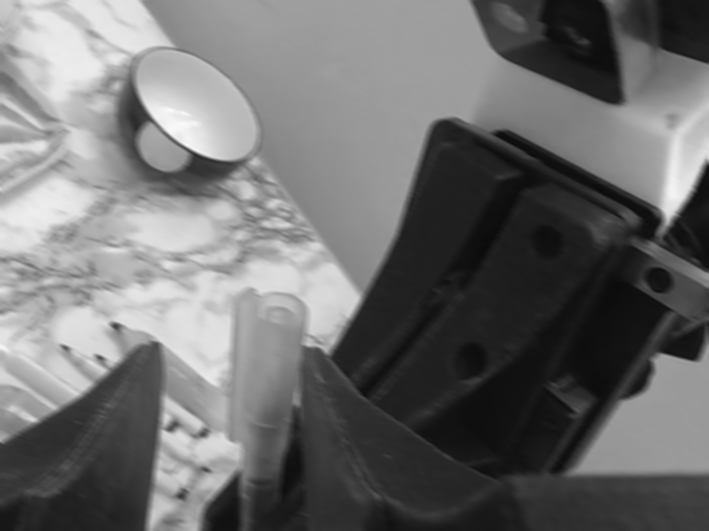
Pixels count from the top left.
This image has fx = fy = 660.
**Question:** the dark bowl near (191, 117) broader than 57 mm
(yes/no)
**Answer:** Yes.

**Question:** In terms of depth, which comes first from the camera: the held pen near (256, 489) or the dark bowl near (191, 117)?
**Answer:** The held pen.

